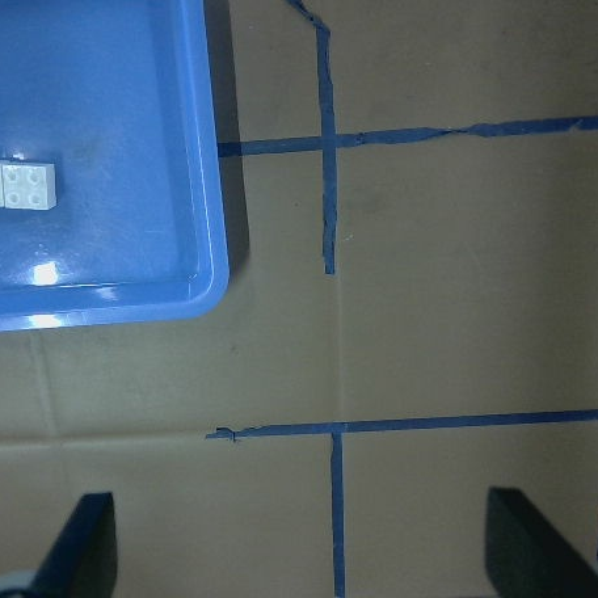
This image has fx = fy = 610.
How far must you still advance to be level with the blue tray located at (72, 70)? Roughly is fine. 30 centimeters
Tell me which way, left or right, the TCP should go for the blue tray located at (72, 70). left
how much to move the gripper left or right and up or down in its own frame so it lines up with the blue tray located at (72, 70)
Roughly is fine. left by 14 centimeters / up by 19 centimeters
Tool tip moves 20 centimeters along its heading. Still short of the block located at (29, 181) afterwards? yes
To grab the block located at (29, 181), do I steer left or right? left
